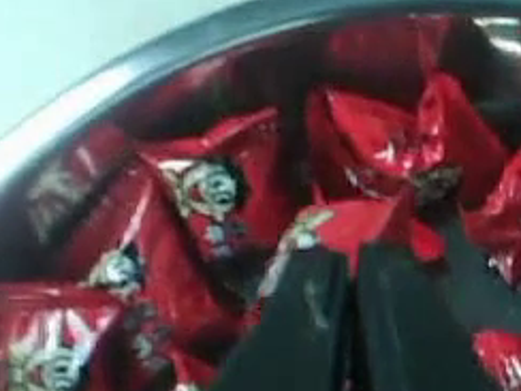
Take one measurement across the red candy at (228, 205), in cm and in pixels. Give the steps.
Actual span ≈ 2.4 cm
Edges: (208, 134), (242, 255)
Apparent span = √((242 − 208)² + (255 − 134)²) = 126 px
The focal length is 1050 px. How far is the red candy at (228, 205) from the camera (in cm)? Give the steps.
Depth = focal length × actual span ÷ apparent span = 1050 × 2.4 ÷ 126 = 20.0 cm
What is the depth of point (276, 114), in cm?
20.1
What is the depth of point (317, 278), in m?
0.10
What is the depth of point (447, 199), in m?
0.20
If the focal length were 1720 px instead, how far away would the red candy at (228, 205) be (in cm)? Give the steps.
Depth = focal length × actual span ÷ apparent span = 1720 × 2.4 ÷ 126 = 32.8 cm
